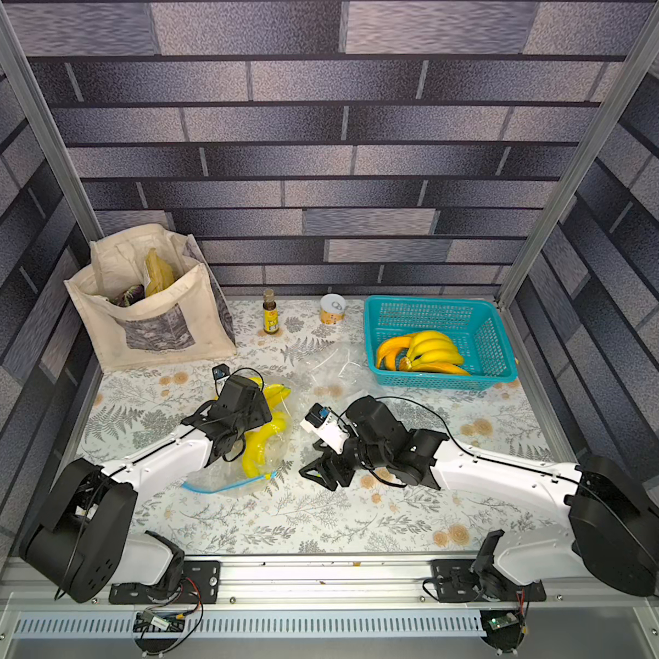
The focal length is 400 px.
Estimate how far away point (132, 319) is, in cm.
86.5
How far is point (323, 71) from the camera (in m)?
0.806
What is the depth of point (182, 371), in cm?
107.4
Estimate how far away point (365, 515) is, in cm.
83.4
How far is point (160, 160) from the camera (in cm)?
93.4
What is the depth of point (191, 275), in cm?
88.0
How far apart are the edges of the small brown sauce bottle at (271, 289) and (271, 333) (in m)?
0.140
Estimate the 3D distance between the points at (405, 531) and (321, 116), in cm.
89.8
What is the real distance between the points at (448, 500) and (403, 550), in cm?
14.9
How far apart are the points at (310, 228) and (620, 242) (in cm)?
69.3
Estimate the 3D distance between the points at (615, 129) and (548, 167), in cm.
13.8
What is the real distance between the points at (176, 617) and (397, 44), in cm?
115.6
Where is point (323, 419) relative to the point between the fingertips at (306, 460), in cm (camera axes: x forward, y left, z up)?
-8.7, -2.8, 10.1
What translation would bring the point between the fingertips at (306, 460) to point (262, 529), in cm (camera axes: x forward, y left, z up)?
1.9, 9.1, -14.8
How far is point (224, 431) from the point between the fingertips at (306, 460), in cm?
21.9
